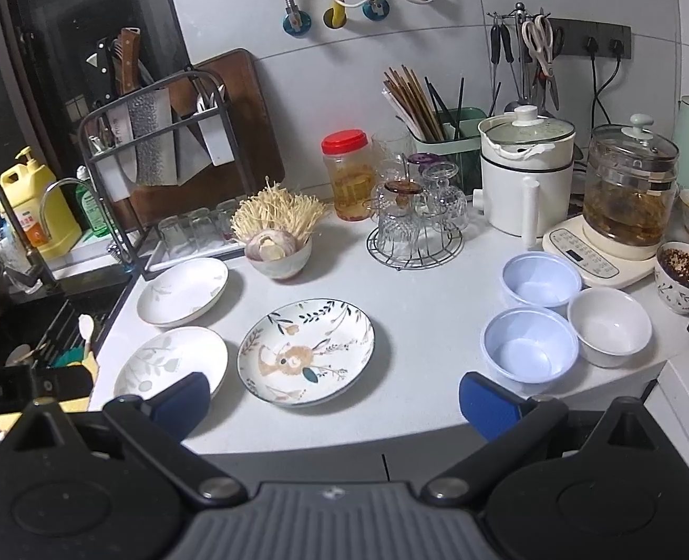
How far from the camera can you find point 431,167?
62.4 centimetres

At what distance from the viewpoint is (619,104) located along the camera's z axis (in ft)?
2.39

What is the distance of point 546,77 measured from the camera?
0.60 metres

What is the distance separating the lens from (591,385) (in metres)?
0.38

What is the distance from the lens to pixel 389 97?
2.125ft

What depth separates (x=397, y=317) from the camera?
1.781 feet

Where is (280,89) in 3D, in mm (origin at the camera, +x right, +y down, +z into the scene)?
(-128, -389, 716)

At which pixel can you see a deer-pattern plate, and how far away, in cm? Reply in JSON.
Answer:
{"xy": [306, 349], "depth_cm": 51.6}

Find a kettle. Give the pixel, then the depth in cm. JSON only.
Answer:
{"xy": [629, 188], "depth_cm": 42.6}

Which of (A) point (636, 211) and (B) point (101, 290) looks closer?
(A) point (636, 211)

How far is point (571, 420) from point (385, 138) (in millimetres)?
733

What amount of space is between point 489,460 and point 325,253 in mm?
655

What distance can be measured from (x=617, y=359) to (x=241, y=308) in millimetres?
556

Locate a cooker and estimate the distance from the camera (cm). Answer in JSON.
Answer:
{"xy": [526, 178], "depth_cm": 55.5}

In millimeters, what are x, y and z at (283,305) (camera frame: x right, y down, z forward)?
(-97, 41, 612)

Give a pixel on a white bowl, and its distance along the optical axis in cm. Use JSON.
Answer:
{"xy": [610, 325], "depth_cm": 42.6}

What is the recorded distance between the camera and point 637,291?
0.47 m

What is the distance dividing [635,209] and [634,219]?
0.050 feet

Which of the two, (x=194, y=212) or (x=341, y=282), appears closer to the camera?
(x=341, y=282)

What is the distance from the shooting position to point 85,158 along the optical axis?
0.59 m
